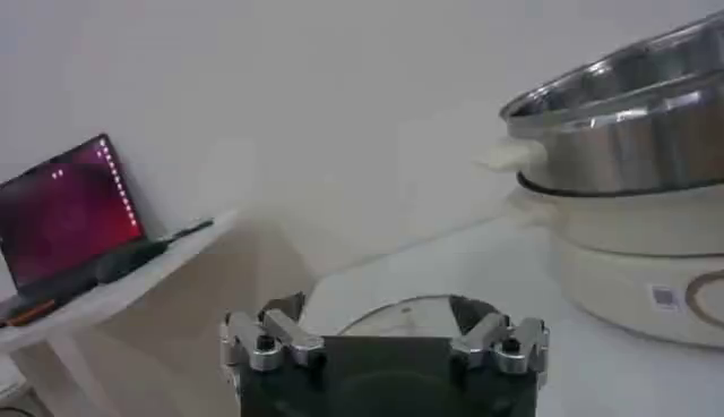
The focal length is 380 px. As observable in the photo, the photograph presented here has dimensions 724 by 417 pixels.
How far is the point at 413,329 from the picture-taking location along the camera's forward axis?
1.599 feet

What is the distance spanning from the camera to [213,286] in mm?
851

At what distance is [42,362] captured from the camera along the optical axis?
0.861m

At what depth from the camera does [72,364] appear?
3.012 ft

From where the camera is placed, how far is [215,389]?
93.9cm

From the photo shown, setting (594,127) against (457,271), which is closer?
(594,127)

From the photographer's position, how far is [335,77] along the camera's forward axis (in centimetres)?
67.7

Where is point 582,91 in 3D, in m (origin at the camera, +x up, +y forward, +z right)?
(0.143, 0.455, 0.271)

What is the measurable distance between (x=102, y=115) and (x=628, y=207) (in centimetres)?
92.1

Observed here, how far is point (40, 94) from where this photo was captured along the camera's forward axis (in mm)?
796

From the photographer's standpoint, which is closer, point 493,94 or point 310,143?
point 493,94

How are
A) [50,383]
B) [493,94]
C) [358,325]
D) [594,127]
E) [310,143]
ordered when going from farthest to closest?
[50,383] → [310,143] → [493,94] → [358,325] → [594,127]

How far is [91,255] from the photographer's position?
846 mm

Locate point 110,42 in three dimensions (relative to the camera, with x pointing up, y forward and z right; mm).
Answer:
(328, 736, -497)

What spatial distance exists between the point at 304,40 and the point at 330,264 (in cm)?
43.6

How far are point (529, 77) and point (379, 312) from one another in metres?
0.457

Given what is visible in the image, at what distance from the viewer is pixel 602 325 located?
364mm

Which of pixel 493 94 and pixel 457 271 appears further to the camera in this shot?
pixel 493 94

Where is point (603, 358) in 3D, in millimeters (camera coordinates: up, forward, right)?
(-133, 330, 215)

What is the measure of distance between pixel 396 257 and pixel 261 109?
0.386 meters

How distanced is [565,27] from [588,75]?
0.195 meters

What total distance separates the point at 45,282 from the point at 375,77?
83.3 centimetres

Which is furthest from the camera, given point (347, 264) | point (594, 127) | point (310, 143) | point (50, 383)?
point (50, 383)
